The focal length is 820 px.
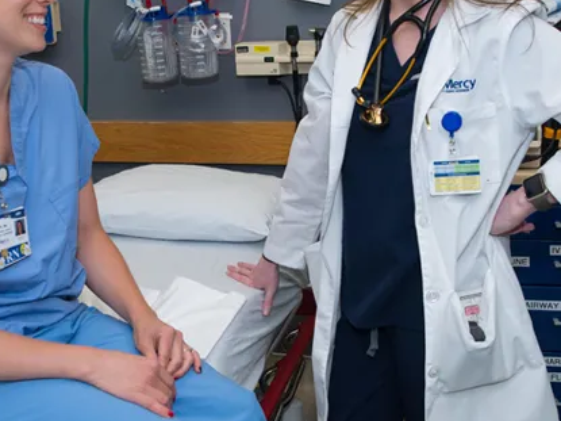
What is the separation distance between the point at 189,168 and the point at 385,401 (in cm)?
120

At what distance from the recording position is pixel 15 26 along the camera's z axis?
1.37 meters

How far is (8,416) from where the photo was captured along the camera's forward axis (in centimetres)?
129

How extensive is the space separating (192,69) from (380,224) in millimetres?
1339

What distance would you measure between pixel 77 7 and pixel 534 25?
6.07 feet

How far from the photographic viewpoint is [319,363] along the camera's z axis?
1.60 meters

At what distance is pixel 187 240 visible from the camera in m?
2.30

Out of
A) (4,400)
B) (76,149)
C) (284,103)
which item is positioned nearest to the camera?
(4,400)

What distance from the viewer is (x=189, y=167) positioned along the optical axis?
2.61 m

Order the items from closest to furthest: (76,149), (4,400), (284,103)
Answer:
1. (4,400)
2. (76,149)
3. (284,103)

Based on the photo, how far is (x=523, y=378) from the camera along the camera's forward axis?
1.58m

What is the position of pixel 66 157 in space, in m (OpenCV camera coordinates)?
(-0.40, -0.10, 1.52)

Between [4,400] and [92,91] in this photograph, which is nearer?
[4,400]

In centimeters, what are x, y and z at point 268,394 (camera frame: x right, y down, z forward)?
(-3, 42, 192)

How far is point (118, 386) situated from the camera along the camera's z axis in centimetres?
132

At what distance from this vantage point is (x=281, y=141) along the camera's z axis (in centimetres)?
271

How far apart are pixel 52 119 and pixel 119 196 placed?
2.82 feet

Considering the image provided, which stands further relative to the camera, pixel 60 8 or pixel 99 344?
pixel 60 8

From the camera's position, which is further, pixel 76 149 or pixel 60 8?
pixel 60 8

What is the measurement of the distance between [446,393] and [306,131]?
1.83 ft

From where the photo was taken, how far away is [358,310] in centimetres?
155

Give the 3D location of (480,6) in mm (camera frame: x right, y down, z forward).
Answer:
(356, -365, 1457)

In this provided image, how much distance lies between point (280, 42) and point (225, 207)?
25.9 inches
